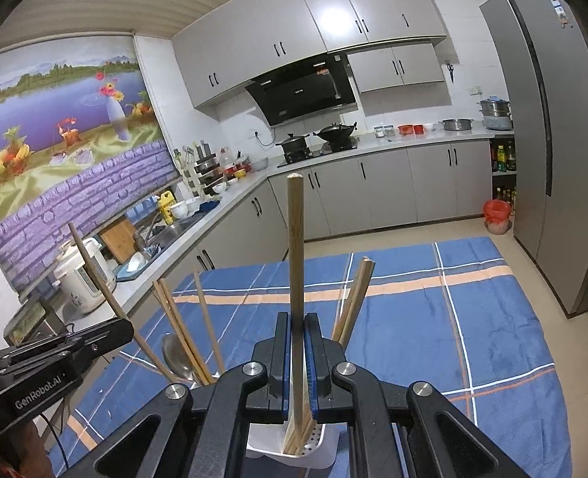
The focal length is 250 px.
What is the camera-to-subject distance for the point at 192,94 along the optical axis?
2.07 meters

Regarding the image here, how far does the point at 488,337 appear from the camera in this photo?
24.2 cm

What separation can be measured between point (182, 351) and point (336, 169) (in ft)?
6.34

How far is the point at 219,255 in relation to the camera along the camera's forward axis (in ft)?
4.53

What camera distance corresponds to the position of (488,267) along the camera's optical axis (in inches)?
13.74

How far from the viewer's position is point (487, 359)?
21.7 cm

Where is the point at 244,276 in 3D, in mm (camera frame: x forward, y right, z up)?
(604, -123, -92)

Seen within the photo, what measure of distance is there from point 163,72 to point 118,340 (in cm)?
256.4

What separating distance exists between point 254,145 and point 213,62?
1.05 meters

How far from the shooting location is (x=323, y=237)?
233.6 cm

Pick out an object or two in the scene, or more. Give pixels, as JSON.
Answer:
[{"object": "white holder", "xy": [293, 448]}, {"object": "chopstick", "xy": [295, 250]}]

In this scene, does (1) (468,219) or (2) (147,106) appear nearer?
(2) (147,106)

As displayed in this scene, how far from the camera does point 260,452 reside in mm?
149

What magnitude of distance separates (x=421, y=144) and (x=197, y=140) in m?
2.01

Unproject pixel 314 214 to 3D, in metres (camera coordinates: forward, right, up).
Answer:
(2.244, 0.186, 0.220)

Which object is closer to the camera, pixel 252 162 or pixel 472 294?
pixel 472 294

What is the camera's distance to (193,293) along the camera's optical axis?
601 millimetres

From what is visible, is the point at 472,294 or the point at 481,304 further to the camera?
the point at 472,294
